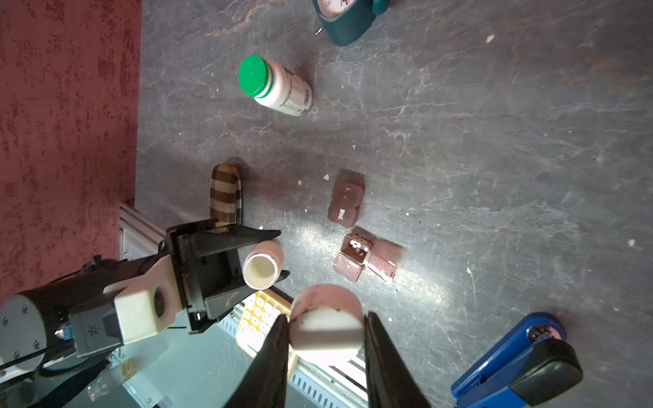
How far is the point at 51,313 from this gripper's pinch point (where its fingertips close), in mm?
235

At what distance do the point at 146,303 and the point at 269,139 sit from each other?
287 mm

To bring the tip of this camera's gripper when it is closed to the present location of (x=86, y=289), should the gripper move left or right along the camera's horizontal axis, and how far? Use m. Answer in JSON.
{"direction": "left", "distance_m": 0.211}

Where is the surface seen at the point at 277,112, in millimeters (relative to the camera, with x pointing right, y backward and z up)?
(-74, -375, 131)

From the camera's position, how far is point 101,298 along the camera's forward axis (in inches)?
5.91

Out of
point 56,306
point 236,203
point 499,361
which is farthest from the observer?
point 236,203

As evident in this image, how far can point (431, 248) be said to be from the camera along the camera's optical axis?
0.979 ft

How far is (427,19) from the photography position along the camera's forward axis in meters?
0.270

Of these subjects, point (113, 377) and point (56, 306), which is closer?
point (56, 306)

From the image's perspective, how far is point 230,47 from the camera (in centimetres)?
40.1

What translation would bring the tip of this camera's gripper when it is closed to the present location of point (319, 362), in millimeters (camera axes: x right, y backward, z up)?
(0, -1, -14)

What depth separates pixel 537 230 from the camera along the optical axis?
0.249m

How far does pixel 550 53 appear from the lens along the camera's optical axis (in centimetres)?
22.8

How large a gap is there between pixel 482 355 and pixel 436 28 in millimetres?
377

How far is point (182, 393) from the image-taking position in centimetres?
60.0

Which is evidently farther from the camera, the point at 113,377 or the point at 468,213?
the point at 113,377

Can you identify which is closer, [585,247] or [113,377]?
[585,247]

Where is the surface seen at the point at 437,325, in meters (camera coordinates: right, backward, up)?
(0.153, -0.306, -0.160)

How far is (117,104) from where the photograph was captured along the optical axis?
1.816 ft

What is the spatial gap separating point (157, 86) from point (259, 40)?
287 mm

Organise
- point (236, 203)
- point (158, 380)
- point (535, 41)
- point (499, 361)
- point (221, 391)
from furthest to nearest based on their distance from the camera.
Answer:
point (158, 380) > point (221, 391) > point (236, 203) > point (499, 361) > point (535, 41)

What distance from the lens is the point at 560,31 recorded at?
0.733 feet

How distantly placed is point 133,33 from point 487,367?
0.894 metres

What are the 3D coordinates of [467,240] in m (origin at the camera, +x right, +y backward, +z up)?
(0.176, -0.279, -0.049)

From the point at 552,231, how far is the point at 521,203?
0.039 metres

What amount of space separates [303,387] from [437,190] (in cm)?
39.7

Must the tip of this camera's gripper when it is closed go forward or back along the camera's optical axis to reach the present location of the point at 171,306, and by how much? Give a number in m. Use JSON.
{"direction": "forward", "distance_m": 0.081}
